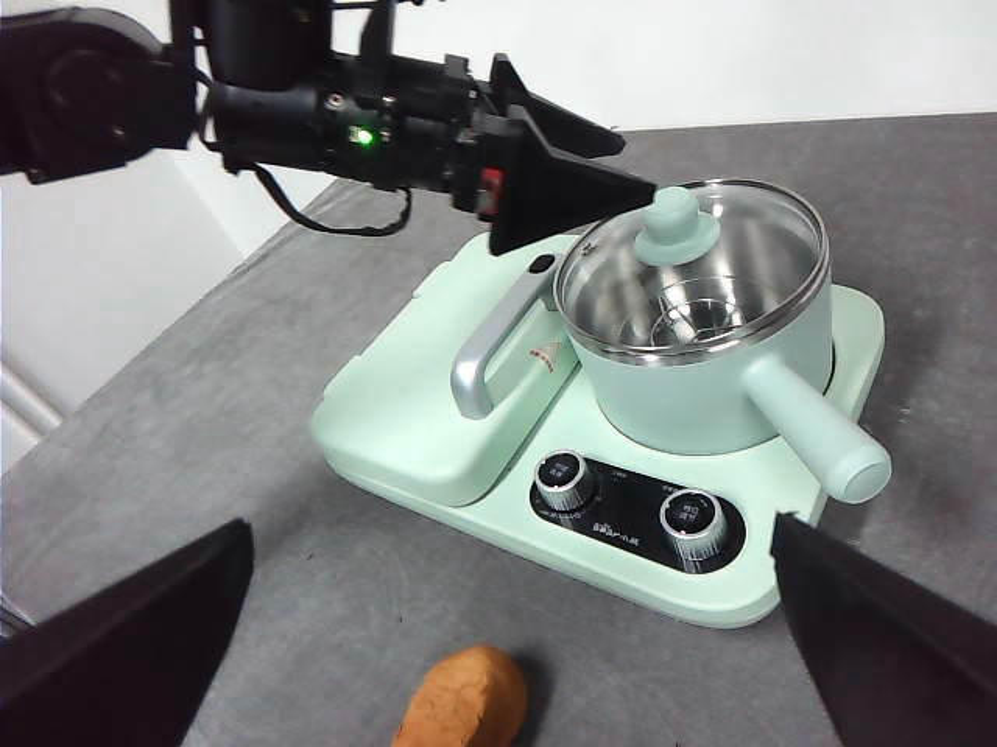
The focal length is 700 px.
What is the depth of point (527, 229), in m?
0.360
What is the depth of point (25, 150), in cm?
29.6
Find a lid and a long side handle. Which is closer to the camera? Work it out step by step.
Lid: at (704, 271), depth ≈ 41.8 cm
Long side handle: at (535, 287), depth ≈ 48.7 cm
Compare the depths: 41.8 < 48.7
Closer to the camera: lid
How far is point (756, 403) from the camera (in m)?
0.374
